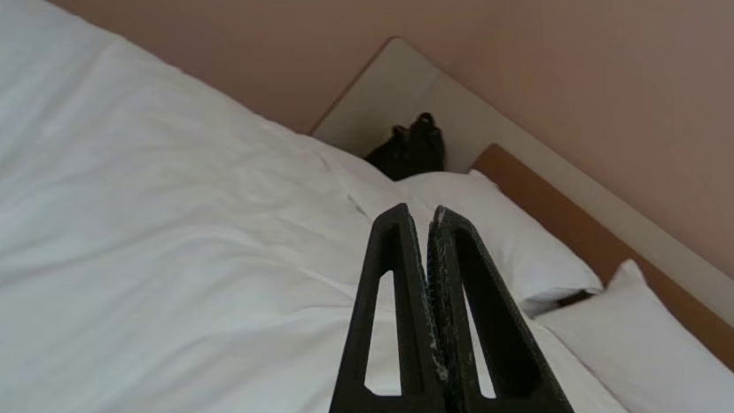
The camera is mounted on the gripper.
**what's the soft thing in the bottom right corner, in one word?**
pillow

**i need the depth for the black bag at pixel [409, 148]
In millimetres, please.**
2542mm

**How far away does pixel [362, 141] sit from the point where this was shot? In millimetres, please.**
2861mm

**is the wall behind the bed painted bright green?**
no, it's a pinkish colour

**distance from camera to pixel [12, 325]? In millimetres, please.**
480mm

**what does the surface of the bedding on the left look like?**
plain with soft wrinkles

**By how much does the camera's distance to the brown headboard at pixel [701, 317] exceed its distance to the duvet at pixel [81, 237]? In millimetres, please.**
1093mm

